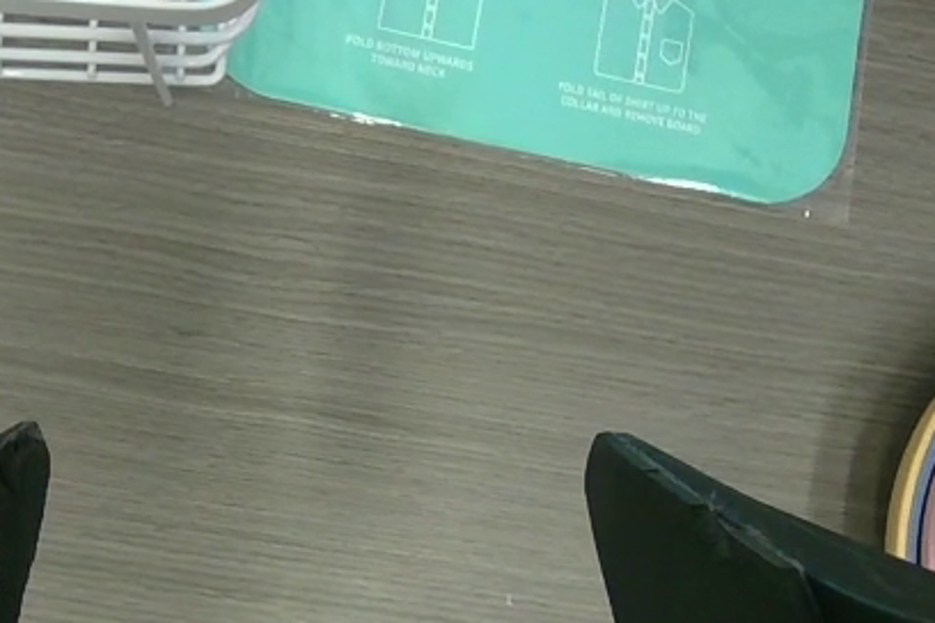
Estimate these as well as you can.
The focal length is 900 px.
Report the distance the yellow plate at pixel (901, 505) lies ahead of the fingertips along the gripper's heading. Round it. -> 7 centimeters
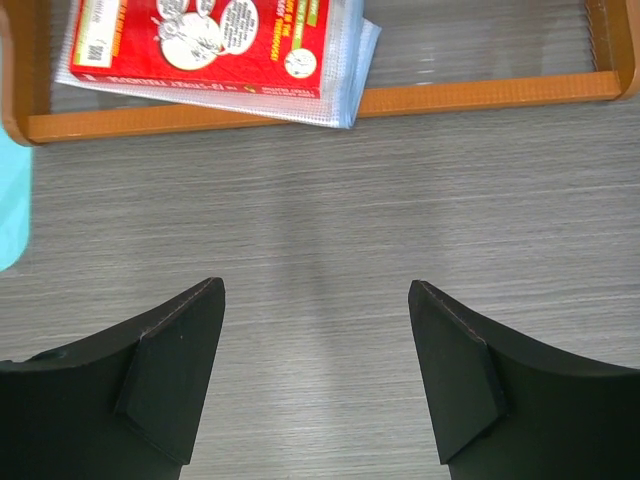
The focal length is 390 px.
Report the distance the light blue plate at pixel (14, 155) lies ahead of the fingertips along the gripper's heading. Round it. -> 18 centimeters
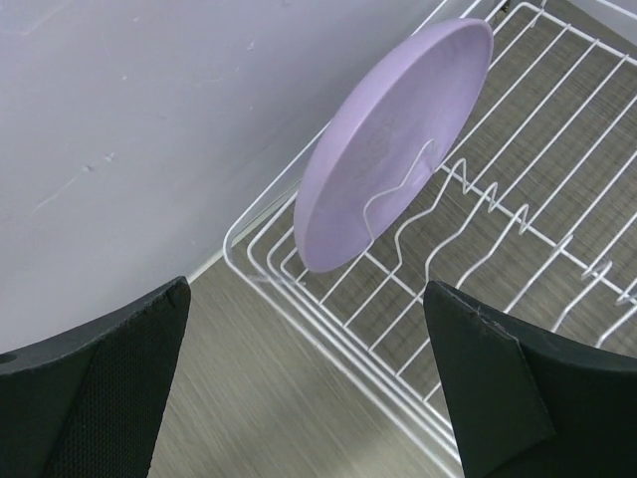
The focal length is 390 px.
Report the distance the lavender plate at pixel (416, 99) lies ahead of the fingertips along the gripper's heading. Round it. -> 17 centimeters
